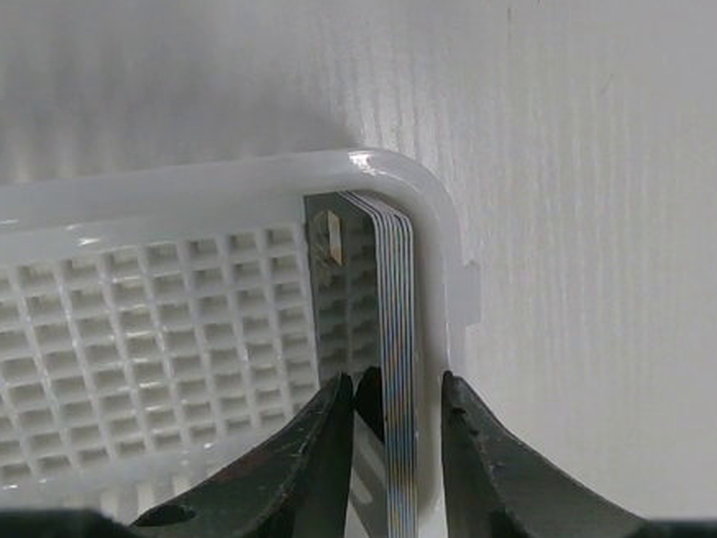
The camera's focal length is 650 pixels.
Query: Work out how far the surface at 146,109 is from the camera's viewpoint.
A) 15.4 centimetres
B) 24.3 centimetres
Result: A
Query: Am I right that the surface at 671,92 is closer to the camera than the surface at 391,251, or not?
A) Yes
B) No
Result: B
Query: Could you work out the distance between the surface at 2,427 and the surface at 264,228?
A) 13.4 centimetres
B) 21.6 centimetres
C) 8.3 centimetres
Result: C
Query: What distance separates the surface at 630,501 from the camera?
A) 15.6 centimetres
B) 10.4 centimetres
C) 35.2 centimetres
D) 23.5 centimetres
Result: D
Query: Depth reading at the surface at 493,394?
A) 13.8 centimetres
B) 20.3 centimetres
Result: B
